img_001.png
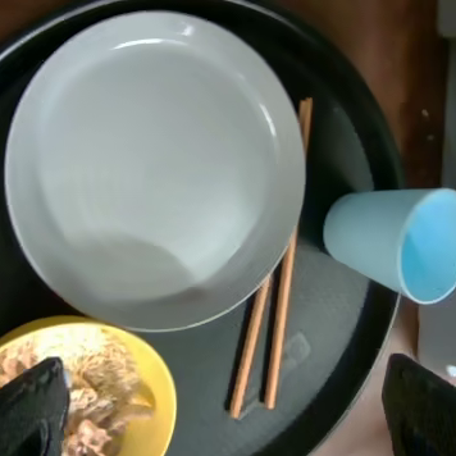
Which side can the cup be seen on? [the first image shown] right
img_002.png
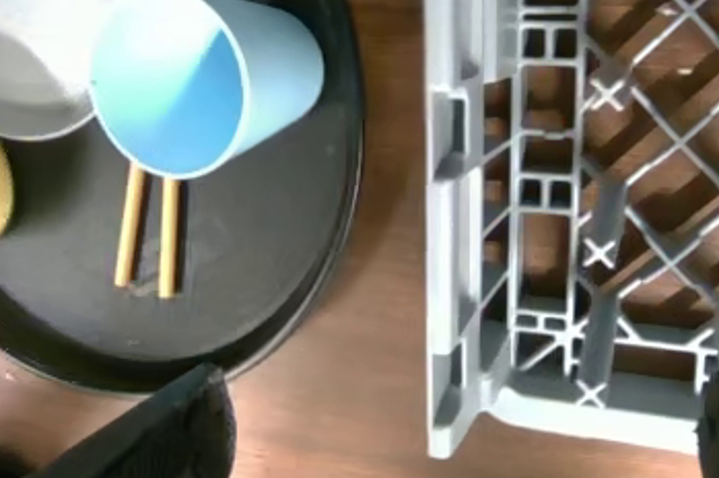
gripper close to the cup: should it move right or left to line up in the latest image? left
